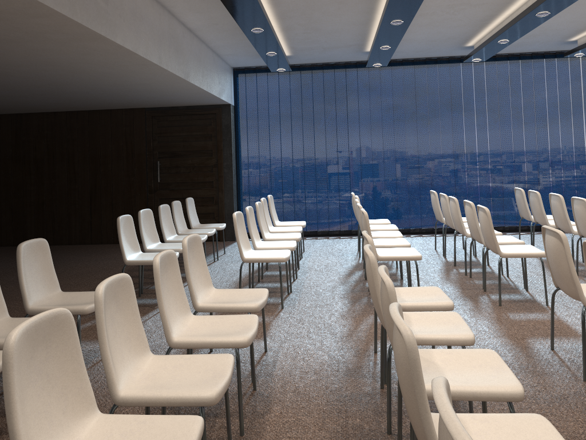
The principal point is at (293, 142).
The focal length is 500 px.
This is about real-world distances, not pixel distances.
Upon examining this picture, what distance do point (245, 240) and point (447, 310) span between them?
2.54 meters

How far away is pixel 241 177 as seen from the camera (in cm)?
920

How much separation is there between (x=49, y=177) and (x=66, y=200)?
1.74 feet

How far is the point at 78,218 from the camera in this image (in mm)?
9189

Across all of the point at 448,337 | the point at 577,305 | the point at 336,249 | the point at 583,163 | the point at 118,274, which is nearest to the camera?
the point at 118,274

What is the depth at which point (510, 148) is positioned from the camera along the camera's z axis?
8847 millimetres

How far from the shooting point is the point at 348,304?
4.82 meters

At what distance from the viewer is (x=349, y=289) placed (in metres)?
5.37

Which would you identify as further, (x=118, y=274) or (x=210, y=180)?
(x=210, y=180)

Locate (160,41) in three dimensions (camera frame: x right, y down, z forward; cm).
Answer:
(-143, -109, 542)

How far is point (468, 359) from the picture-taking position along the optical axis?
229cm

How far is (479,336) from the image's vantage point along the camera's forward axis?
3.86 meters

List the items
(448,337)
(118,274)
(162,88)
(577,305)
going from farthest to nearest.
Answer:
(162,88)
(577,305)
(448,337)
(118,274)

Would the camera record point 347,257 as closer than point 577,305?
No

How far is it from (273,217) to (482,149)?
409 cm

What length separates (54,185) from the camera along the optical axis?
9245 millimetres

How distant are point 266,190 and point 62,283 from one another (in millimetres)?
3936

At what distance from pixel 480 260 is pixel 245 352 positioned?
4.05 meters

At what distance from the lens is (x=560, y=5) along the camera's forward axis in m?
5.26

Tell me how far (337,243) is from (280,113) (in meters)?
2.56

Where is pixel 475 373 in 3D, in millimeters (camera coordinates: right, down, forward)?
(785, 996, 2161)

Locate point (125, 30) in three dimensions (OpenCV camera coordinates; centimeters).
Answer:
(-150, -100, 449)

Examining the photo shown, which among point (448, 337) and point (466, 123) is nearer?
point (448, 337)
